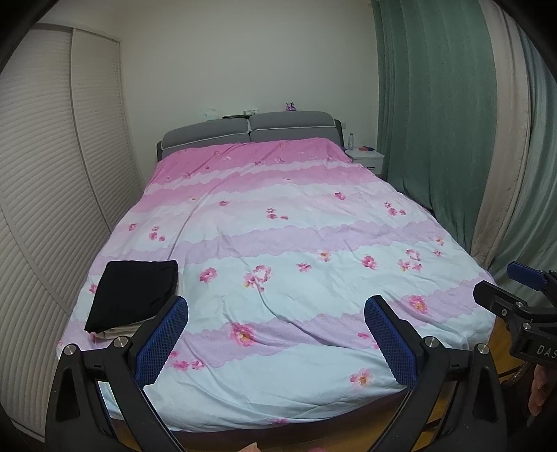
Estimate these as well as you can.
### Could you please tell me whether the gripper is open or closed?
The gripper is open.

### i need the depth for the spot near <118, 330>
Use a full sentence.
The camera's distance to the spot near <118, 330> comes out to 0.47 meters.

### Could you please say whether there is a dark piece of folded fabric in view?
Yes, there is.

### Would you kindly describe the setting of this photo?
It is a bedroom with a large bed.

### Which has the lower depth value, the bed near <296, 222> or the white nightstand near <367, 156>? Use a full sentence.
Looking at the bed near <296, 222> and the white nightstand near <367, 156>, what sits nearer the lens is the bed.

